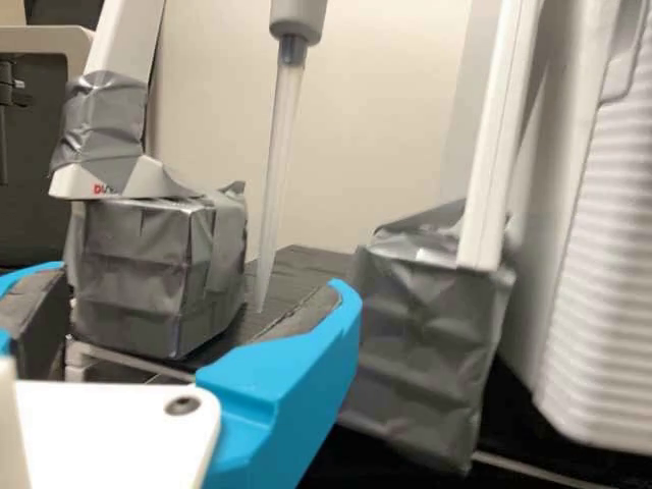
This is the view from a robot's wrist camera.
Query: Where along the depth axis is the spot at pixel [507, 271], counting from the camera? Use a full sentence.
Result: The image puts the spot at pixel [507, 271] at a depth of 0.230 m.
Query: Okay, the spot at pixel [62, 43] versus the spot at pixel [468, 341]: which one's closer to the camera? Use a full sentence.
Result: Between the spot at pixel [62, 43] and the spot at pixel [468, 341], the one more in the foreground is the spot at pixel [468, 341].
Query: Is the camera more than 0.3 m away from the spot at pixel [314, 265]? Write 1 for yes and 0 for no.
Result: 1
